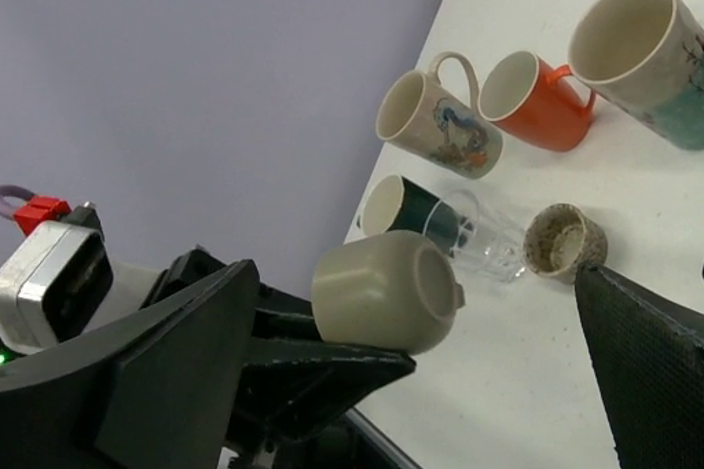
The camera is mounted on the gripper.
Along the camera's depth axis, is the orange mug closer or farther than the beige cup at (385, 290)?
[1] farther
[2] closer
Answer: [1]
Where is the beige cup vertically in the frame compared to the orange mug, up or down?
[1] up
[2] down
Answer: [2]
For the beige cup, the stationary target, which direction must the orange mug be moved horizontally in the image?
[1] right
[2] left
Answer: [2]
